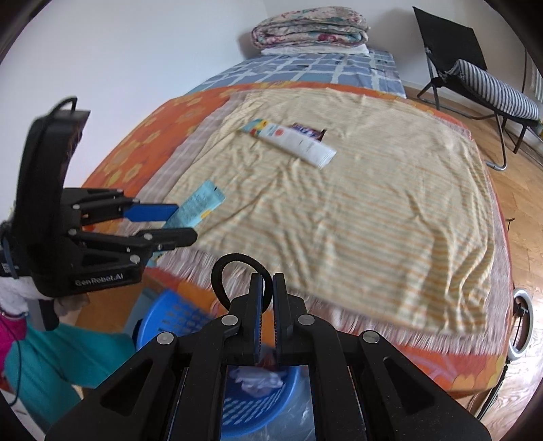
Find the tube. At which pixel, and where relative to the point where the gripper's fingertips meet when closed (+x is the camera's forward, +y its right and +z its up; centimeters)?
[200,203], offset (5.5, -6.2, 5.7)

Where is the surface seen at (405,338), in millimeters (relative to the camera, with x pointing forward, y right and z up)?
(154, 139, -113)

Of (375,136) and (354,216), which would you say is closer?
(354,216)

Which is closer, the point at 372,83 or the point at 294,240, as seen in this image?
the point at 294,240

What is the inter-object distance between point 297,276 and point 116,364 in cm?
45.7

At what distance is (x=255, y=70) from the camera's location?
2.574 ft

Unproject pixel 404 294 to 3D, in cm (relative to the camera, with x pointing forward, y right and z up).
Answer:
(17.3, 14.2, -7.1)

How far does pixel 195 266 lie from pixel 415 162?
359 mm

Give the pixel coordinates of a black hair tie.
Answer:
(230,263)

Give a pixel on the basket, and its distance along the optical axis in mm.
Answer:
(169, 319), 313 mm

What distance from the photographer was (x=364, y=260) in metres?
0.202

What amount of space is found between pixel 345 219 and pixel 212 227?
166 mm

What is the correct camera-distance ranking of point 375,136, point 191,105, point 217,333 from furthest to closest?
1. point 191,105
2. point 375,136
3. point 217,333

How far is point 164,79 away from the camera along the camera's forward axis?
73.4 cm

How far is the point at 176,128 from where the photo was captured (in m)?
0.521

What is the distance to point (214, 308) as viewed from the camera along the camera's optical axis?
0.701 feet

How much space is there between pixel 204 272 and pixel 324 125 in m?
0.317

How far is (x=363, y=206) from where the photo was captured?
23.7 centimetres

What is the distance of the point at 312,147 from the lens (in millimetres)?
292

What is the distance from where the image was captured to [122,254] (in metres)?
0.111
